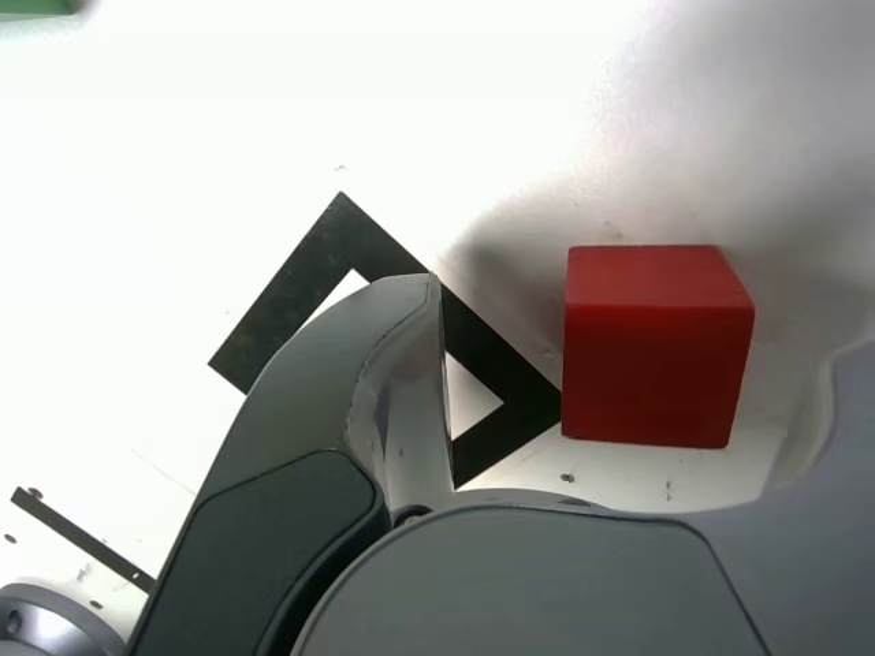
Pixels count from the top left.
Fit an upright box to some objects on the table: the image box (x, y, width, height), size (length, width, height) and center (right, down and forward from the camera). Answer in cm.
red cube: [562, 246, 193, 202], [3.9, 3.6, 4.3], [5.3, 0.1, 14.0] cm

